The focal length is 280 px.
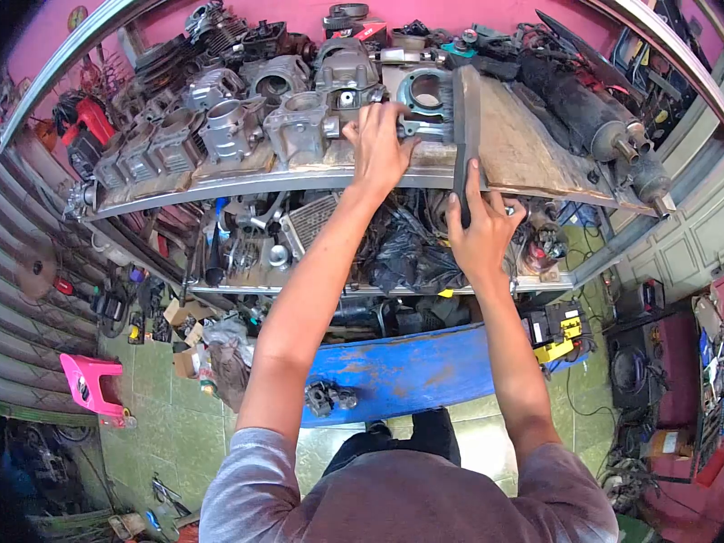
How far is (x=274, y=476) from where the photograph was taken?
0.196 meters

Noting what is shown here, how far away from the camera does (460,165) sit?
329mm

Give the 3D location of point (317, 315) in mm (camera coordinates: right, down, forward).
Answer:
(-55, 54, 337)

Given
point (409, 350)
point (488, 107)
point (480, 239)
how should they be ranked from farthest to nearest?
point (409, 350) > point (488, 107) > point (480, 239)

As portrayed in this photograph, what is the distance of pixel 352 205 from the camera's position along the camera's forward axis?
14.36 inches

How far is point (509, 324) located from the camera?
13.25 inches

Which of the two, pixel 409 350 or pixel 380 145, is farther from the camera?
pixel 409 350

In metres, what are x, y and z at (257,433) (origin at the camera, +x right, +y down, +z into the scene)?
(-0.106, 0.160, 0.230)

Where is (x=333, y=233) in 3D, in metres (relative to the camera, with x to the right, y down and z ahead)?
(-0.036, -0.047, 0.351)

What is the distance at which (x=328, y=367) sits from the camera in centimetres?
88.4

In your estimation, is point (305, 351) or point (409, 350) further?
point (409, 350)

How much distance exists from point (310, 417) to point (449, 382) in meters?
0.461

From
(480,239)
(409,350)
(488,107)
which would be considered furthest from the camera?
(409,350)

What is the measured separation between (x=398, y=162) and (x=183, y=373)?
5.070ft

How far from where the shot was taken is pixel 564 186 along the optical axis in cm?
40.0

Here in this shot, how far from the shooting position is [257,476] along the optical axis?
190mm

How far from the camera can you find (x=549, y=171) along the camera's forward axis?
41.3 cm

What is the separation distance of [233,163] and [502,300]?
47.9 centimetres

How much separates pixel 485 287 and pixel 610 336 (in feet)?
5.728

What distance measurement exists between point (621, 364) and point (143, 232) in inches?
99.04

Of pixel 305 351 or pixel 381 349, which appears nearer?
pixel 305 351

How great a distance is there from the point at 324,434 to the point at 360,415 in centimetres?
55.6

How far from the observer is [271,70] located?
1.374 ft
